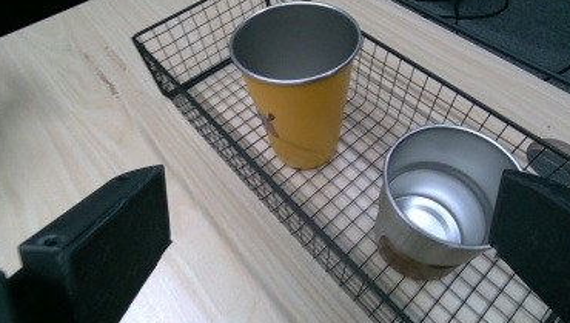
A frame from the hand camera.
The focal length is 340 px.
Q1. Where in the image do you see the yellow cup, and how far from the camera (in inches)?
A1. column 301, row 83, 7.5 in

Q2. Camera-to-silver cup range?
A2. around 9.8 in

